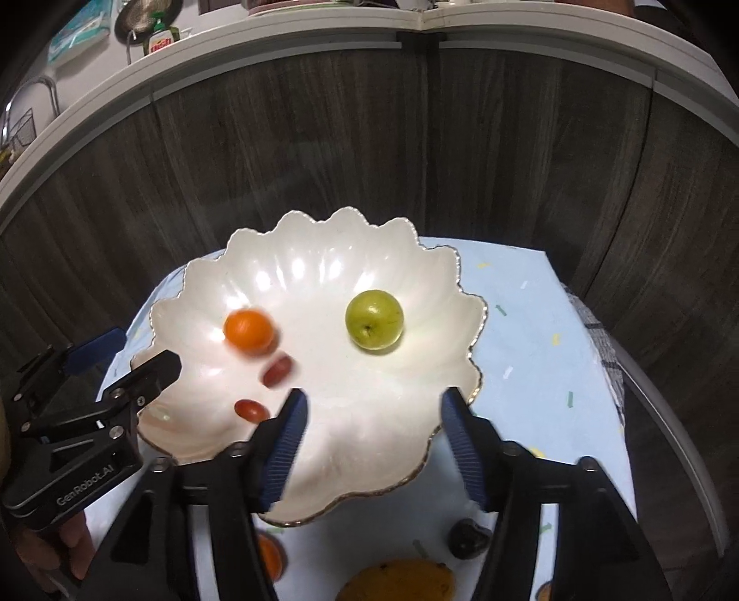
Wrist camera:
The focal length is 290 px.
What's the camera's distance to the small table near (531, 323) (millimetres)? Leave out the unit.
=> 252
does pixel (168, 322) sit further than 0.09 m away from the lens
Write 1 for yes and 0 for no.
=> 1
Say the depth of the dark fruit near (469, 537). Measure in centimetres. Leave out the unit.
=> 13
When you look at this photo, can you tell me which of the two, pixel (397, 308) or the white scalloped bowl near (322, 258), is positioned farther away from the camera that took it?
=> white scalloped bowl near (322, 258)
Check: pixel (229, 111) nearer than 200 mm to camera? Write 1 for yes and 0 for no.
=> 0
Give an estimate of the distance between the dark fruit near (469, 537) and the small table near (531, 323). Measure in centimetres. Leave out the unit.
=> 20
